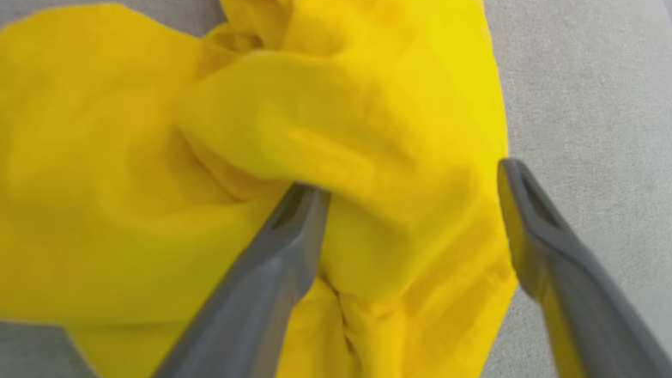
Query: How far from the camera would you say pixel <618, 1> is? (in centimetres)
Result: approx. 33.1 cm
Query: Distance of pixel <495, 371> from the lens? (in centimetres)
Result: approx. 21.4 cm
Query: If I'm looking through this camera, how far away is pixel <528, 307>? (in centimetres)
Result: approx. 22.5 cm
